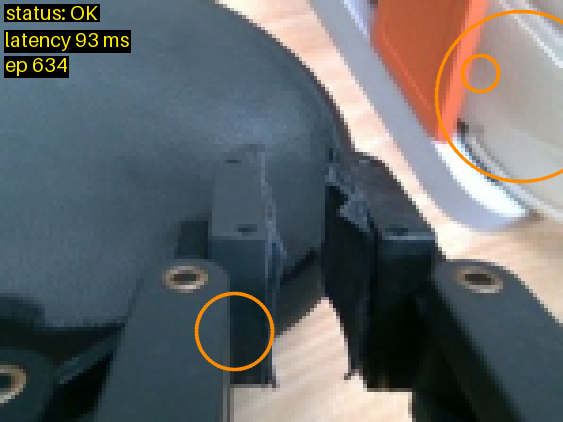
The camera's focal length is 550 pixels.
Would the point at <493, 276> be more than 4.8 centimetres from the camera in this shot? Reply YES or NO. YES.
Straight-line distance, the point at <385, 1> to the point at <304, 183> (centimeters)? About 6.5 centimetres.
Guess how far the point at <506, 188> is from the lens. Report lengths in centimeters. 16.8 centimetres, roughly.
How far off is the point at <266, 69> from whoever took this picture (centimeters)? Estimated at 15.5 centimetres.
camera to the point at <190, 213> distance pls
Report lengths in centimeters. Its depth is about 11.1 centimetres.
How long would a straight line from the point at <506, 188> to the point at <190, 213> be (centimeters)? My estimate is 10.3 centimetres.
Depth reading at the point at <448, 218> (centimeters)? 17.0 centimetres from the camera.
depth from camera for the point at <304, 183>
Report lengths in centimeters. Depth: 13.2 centimetres.
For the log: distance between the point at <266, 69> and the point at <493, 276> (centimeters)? 9.9 centimetres
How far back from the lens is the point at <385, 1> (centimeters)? Close to 15.9 centimetres.
